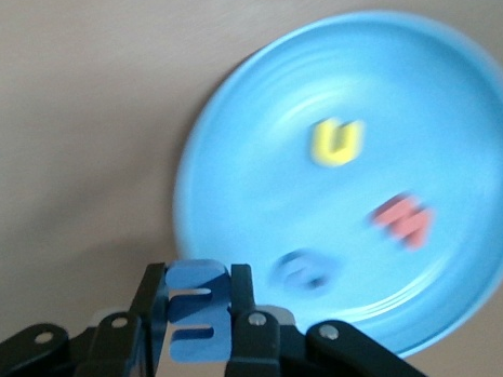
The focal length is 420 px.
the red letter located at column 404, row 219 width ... 0.032 m.
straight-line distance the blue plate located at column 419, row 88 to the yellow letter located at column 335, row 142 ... 0.057 m.
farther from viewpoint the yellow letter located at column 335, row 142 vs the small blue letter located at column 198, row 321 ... The yellow letter.
